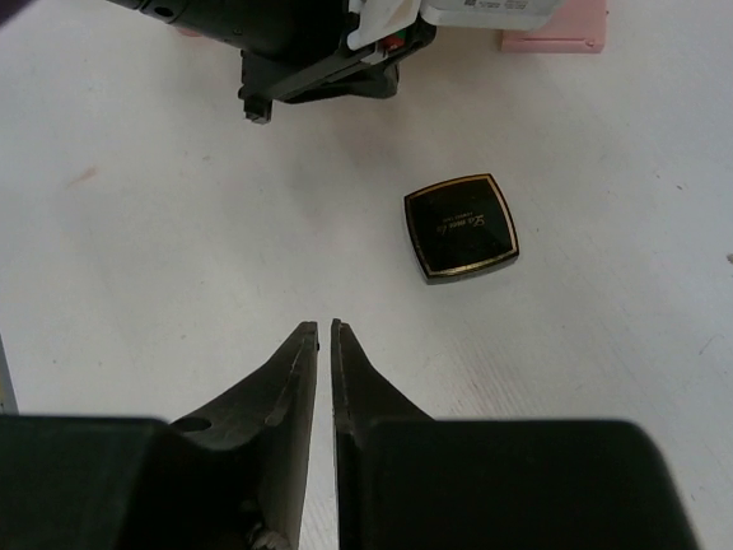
Depth-wise, along the approach, the compact lies in front of the fingers by 15.2cm.
In the photo, the compact is found to the right of the gripper.
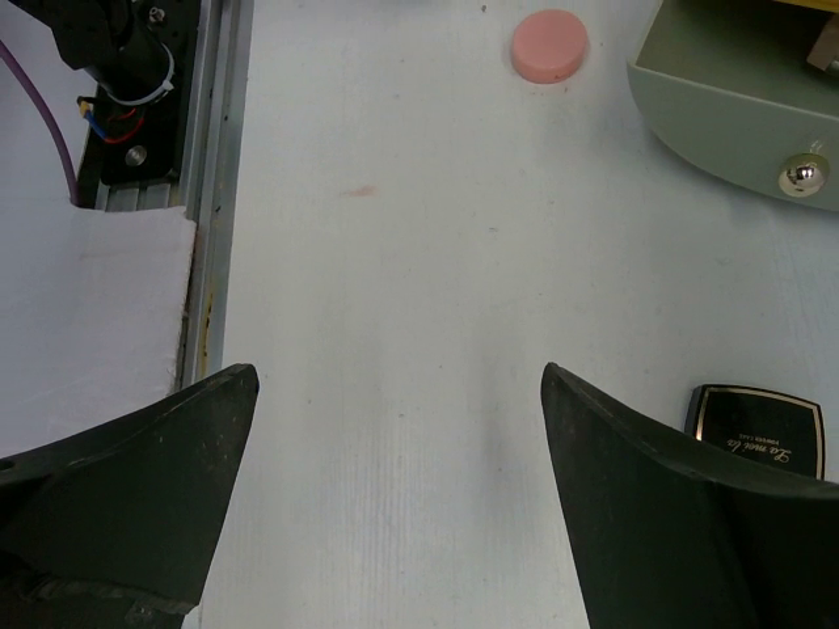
Depth-wise, along the approach, the round metal knob at (802, 174) lies in front of the fingers by 15.4cm.
In the photo, the black-gold compact at (760, 426) is found to the right of the gripper.
